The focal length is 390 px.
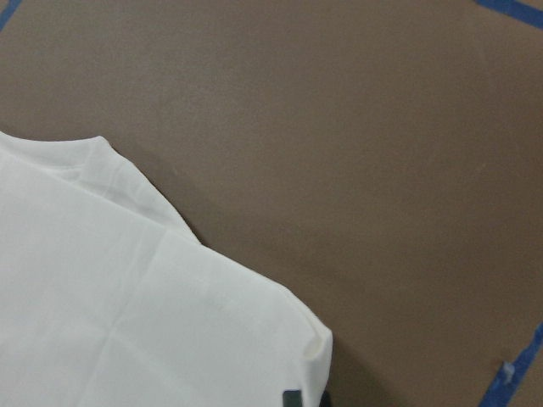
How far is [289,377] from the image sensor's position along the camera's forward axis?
18.4 cm

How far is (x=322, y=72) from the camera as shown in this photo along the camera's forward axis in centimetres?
23.1

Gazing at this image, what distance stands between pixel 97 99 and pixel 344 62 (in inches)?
6.34

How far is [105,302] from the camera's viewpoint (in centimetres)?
22.5

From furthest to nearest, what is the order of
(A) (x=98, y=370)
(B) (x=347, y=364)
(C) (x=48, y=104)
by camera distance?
(C) (x=48, y=104)
(A) (x=98, y=370)
(B) (x=347, y=364)

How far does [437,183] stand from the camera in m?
0.205

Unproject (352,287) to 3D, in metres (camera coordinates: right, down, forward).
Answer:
(0.041, 0.044, 0.202)

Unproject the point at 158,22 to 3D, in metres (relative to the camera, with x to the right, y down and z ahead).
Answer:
(-0.076, -0.120, 0.262)

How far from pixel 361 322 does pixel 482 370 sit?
0.192 ft

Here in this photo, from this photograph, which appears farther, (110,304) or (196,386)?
(110,304)

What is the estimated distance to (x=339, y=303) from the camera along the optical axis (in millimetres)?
202

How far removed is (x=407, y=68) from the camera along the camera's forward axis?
0.724ft

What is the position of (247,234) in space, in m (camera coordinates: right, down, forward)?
(-0.014, 0.018, 0.220)

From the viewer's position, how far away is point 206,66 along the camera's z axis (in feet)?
0.813

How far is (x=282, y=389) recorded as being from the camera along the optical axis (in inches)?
7.28

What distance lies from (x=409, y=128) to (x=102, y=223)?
18.7 cm

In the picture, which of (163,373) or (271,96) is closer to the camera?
(163,373)

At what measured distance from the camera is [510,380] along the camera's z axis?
179 millimetres

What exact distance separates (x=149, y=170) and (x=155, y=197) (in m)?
0.019

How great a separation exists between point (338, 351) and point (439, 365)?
0.048 meters

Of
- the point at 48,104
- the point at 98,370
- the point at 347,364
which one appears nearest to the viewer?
the point at 347,364

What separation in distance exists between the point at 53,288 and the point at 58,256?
19mm
